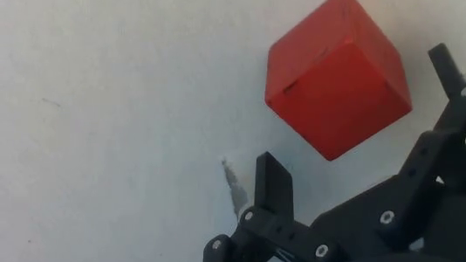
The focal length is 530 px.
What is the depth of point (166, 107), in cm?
30.4
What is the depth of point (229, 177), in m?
0.340
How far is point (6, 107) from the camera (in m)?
0.307
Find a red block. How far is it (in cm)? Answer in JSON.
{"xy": [338, 72], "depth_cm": 22.8}
